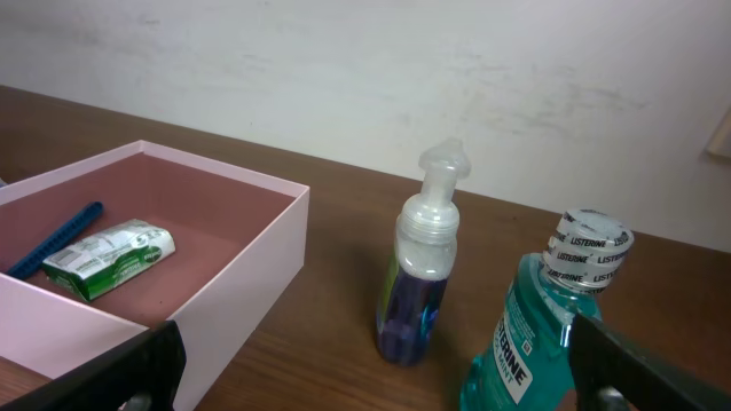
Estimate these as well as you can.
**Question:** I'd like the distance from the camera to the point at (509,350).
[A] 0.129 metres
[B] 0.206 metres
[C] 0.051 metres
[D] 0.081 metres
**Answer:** B

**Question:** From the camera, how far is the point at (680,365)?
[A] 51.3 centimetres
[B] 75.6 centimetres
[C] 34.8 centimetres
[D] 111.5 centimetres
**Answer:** C

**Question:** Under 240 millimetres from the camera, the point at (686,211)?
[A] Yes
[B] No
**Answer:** B

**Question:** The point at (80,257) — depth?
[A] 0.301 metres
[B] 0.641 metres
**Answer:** A

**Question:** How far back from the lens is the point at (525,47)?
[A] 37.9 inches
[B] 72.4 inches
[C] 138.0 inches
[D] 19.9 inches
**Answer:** D

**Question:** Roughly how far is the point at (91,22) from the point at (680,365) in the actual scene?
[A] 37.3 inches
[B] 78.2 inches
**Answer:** A

